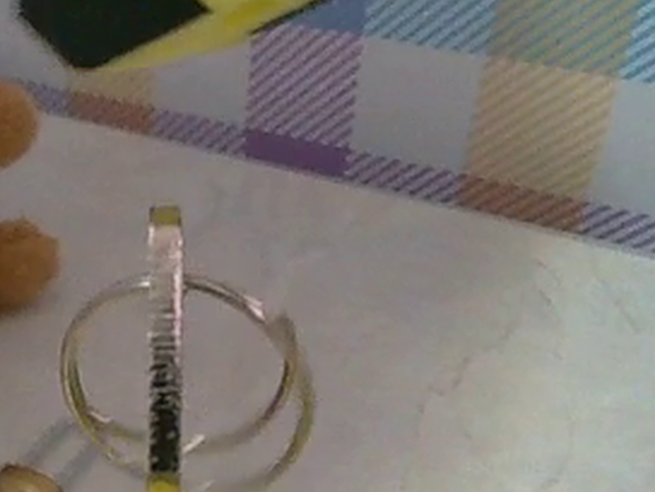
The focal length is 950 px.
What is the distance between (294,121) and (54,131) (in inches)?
7.44

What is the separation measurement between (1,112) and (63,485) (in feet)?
0.601

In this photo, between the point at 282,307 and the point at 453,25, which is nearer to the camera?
the point at 282,307

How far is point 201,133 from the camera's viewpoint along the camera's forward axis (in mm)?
801

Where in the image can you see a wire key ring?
(189, 387)

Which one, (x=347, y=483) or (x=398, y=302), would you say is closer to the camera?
(x=347, y=483)

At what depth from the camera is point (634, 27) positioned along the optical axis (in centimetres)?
65.7

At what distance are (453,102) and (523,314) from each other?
0.221 meters

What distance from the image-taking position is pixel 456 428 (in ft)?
1.489

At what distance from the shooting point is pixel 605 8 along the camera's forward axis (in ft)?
2.157

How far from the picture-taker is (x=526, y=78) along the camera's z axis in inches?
27.25

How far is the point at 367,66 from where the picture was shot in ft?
2.386

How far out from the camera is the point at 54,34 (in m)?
0.130

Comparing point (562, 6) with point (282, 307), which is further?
point (562, 6)

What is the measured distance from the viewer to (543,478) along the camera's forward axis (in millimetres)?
430

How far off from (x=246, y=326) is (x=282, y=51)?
1.001 feet

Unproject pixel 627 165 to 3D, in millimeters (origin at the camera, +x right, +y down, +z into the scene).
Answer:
(198, -52, 692)

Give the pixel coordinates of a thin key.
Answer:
[162, 483]

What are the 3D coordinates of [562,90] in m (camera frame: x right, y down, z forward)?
(0.154, -0.103, 0.688)
